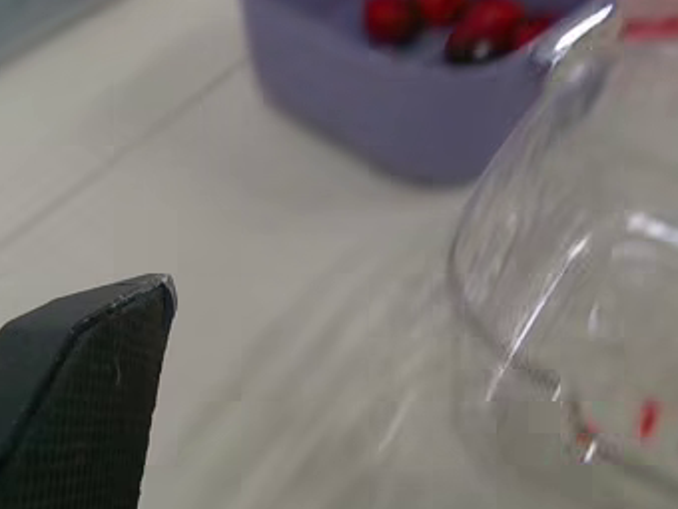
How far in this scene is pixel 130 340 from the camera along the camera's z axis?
85 mm

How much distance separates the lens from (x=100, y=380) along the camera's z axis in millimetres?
77

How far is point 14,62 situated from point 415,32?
20.9cm

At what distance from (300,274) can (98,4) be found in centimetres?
23.5

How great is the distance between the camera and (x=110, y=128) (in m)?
0.367

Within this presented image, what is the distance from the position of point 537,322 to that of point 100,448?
219 mm

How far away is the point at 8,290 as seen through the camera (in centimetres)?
30.0

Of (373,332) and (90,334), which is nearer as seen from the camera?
(90,334)

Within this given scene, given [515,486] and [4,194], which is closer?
[515,486]

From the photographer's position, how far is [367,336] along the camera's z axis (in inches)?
10.74

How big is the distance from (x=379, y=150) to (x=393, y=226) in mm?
34

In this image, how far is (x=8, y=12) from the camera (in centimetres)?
39.5

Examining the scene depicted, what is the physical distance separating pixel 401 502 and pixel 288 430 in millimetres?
43

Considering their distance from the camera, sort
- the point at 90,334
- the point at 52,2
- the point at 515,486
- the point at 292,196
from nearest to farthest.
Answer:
the point at 90,334 → the point at 515,486 → the point at 292,196 → the point at 52,2

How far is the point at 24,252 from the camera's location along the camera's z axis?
314 mm

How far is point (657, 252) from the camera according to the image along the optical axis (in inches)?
11.57

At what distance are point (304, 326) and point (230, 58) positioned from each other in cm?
18.0

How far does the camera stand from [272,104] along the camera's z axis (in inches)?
14.64

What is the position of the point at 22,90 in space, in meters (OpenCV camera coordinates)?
(-0.157, -0.082, 0.394)

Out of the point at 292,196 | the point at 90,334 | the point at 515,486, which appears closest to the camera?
the point at 90,334

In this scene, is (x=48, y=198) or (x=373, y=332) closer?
(x=373, y=332)

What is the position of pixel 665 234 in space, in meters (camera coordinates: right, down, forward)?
(0.127, -0.008, 0.300)

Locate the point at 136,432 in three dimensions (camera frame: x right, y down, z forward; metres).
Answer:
(-0.022, 0.019, 0.086)
